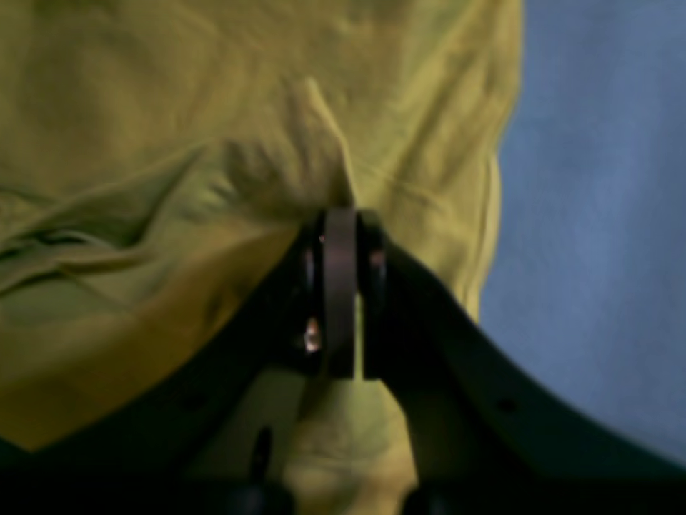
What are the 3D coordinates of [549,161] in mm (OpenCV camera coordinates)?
(91, -42, 171)

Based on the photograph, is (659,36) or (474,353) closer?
(474,353)

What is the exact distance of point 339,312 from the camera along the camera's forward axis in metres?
0.095

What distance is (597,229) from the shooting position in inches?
6.59

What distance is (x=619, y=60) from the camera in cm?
17.1

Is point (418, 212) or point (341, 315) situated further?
point (418, 212)

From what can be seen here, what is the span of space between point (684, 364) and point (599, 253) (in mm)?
58

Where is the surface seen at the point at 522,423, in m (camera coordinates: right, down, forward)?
(0.024, 0.022, 0.052)

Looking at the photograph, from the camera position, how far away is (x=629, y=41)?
17.2 centimetres

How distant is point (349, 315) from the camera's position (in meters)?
0.096

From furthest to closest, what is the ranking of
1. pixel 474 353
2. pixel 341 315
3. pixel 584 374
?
pixel 584 374 → pixel 341 315 → pixel 474 353

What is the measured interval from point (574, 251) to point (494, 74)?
0.084 meters

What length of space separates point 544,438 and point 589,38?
0.634 feet

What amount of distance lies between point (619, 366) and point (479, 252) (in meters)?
0.077

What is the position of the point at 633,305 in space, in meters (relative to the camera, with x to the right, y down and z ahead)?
(0.125, 0.020, 0.164)

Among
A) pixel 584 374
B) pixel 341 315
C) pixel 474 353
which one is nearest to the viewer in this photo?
pixel 474 353

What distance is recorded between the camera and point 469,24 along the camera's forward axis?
165 millimetres

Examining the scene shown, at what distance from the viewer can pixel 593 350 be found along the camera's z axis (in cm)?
16.4

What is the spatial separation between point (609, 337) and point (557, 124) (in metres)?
0.095

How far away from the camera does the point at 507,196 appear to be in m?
0.171

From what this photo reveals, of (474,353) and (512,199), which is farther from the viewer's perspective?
(512,199)

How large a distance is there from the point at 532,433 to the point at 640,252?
15.7 cm

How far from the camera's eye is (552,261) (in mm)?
168
